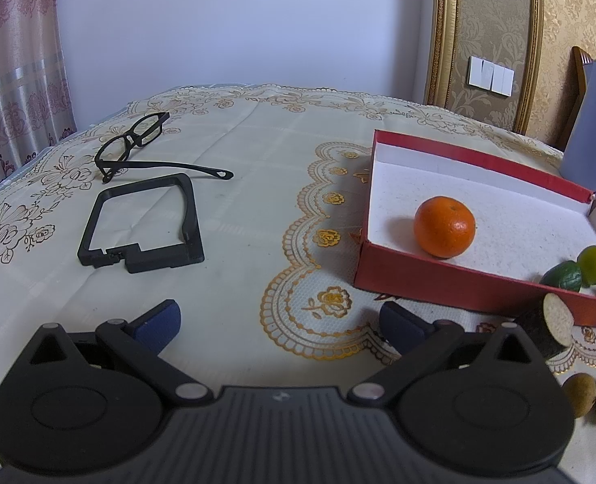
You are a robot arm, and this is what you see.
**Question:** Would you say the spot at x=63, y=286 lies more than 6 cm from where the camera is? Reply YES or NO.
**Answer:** YES.

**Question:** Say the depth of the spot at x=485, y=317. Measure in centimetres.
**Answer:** 15.3

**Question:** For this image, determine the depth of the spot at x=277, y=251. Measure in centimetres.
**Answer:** 19.2

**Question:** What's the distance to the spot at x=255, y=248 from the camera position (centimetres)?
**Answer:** 19.3

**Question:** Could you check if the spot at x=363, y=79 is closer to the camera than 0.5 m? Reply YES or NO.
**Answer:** NO.

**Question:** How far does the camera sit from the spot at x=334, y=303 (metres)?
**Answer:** 0.160

